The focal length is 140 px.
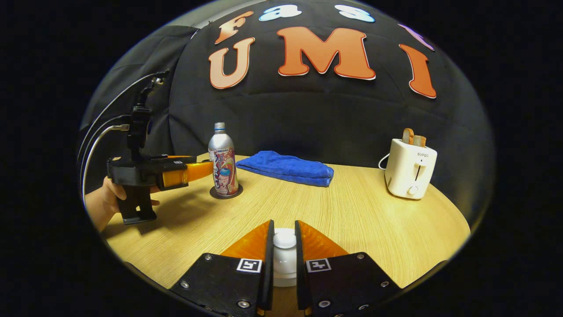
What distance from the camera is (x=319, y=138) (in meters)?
0.531

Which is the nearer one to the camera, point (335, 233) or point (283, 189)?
point (335, 233)

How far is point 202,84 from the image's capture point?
22.50 inches

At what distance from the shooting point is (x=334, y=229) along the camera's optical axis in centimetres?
21.7

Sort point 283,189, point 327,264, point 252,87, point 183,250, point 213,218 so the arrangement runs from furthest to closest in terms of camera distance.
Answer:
1. point 252,87
2. point 283,189
3. point 213,218
4. point 183,250
5. point 327,264

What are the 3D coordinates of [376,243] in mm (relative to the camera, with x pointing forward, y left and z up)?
(160, -161, -158)

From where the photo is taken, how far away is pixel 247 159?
569 millimetres

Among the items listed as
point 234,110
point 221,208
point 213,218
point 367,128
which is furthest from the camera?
point 234,110

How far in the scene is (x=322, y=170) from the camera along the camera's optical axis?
1.339ft

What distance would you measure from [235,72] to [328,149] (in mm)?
578

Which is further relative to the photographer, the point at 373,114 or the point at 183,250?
the point at 373,114

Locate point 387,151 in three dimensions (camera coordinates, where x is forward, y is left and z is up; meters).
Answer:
(0.448, -0.422, 0.048)

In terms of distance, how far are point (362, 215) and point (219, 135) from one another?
36.8 cm

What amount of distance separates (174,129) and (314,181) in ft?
3.203

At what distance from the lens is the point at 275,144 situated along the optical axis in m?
0.611

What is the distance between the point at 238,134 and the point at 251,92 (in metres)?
0.241

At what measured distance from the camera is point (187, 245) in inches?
6.12

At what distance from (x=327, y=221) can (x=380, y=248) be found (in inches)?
4.88

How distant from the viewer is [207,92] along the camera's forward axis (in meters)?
0.585

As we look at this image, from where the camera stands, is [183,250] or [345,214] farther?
[345,214]

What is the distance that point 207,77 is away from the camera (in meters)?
0.544

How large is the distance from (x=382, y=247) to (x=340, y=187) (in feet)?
0.812

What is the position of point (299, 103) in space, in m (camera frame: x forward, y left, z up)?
(0.490, -0.066, 0.253)
